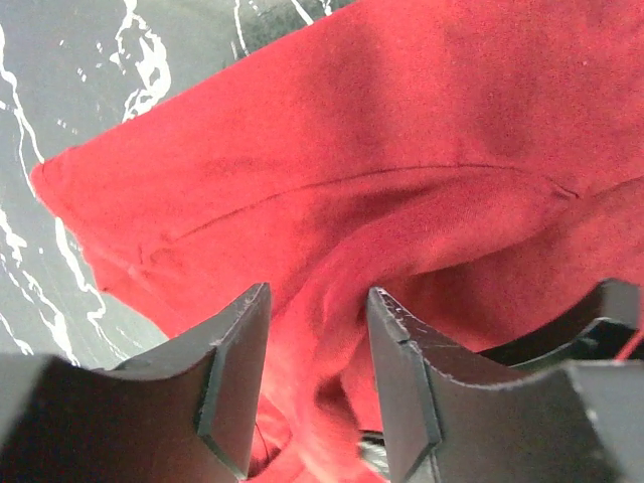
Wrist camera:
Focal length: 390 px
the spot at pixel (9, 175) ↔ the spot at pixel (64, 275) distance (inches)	3
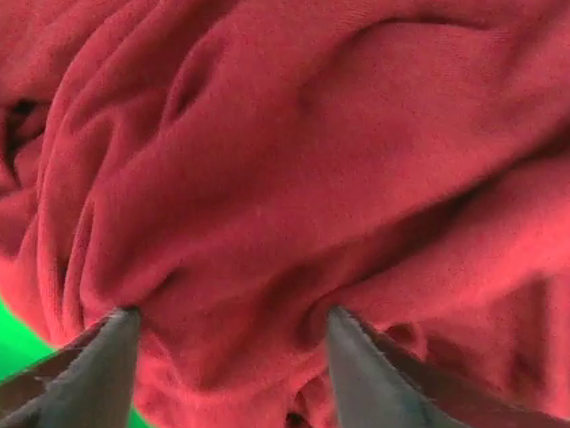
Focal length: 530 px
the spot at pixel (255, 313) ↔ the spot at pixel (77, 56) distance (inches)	4
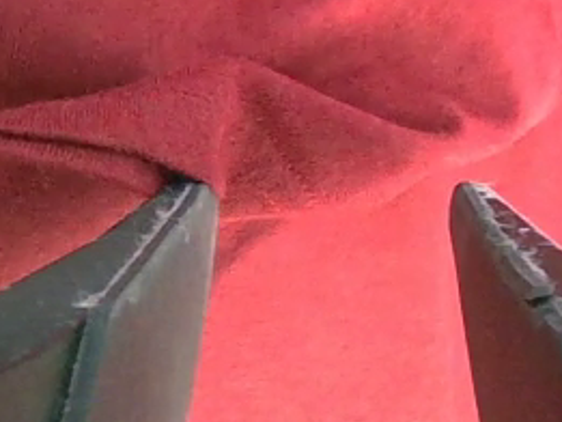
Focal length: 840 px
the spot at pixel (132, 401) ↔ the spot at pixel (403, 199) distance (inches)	5
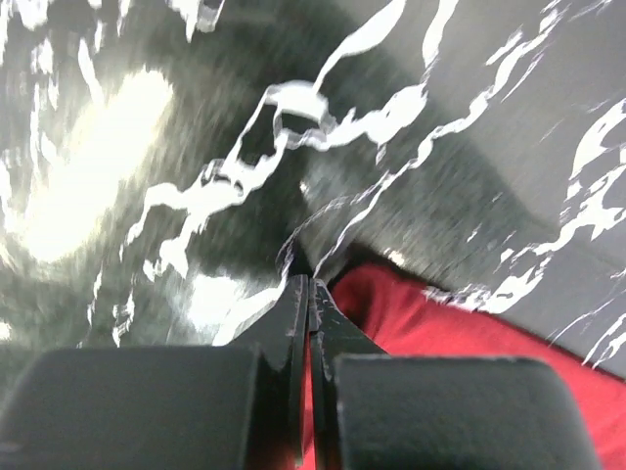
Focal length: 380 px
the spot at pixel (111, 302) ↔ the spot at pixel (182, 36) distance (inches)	4
